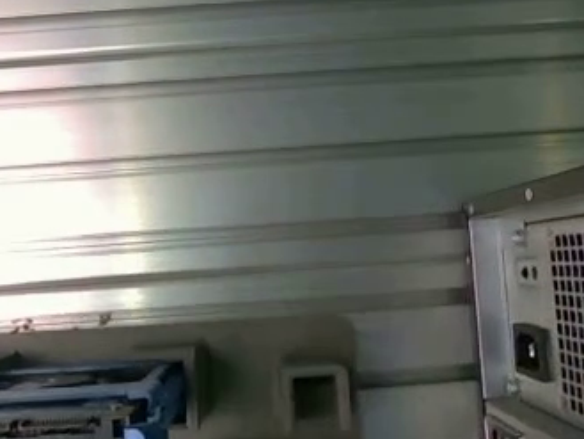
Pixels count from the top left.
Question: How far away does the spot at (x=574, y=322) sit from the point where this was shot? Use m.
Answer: about 0.287 metres

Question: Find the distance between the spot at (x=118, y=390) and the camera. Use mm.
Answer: about 247 millimetres

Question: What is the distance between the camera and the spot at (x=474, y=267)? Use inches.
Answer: about 14.2 inches

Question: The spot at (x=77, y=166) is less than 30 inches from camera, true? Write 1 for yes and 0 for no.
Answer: 1

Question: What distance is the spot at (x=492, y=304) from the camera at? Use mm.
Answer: about 357 millimetres

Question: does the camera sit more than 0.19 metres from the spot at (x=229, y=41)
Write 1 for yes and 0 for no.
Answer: 1

